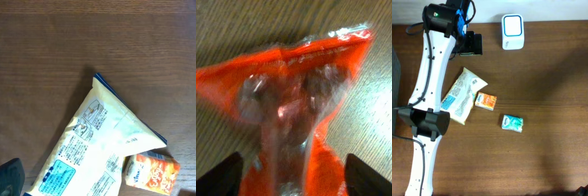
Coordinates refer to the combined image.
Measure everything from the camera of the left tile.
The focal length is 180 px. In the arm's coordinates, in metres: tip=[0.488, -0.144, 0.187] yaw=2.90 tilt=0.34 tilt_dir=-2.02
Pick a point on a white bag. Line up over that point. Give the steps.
White bag: at (98, 148)
Spot straight below the gripper: (107, 114)
Error right in the image ~ -0.011 m
Error up in the image ~ -0.052 m
Image right, in the arm's axes = (cos(yaw), sin(yaw)) = (cos(2.90), sin(2.90)) = (-0.971, 0.239)
Image up, in the arm's axes = (-sin(yaw), cos(yaw)) = (-0.239, -0.971)
Move = error right * image right + error up * image up = -0.011 * (-0.971, 0.239) + (-0.052) * (-0.239, -0.971) = (0.023, 0.048) m
New position = tip + move = (0.488, -0.144) + (0.023, 0.048) = (0.511, -0.096) m
Distance to move = sqrt(0.023**2 + 0.048**2) = 0.053 m
Lined up before the move (within 0.02 m)? 0.053 >= 0.02, so no
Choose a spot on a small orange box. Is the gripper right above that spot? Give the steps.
Small orange box: at (152, 173)
Spot straight below the gripper: (107, 114)
Error right in the image ~ 0.069 m
Error up in the image ~ -0.097 m
Image right, in the arm's axes = (cos(yaw), sin(yaw)) = (cos(2.90), sin(2.90)) = (-0.971, 0.239)
Image up, in the arm's axes = (-sin(yaw), cos(yaw)) = (-0.239, -0.971)
Move = error right * image right + error up * image up = 0.069 * (-0.971, 0.239) + (-0.097) * (-0.239, -0.971) = (-0.044, 0.111) m
New position = tip + move = (0.488, -0.144) + (-0.044, 0.111) = (0.444, -0.033) m
Distance to move = sqrt((-0.044)**2 + 0.111**2) = 0.119 m
Lined up (within 0.02 m)? 0.119 >= 0.02, so no
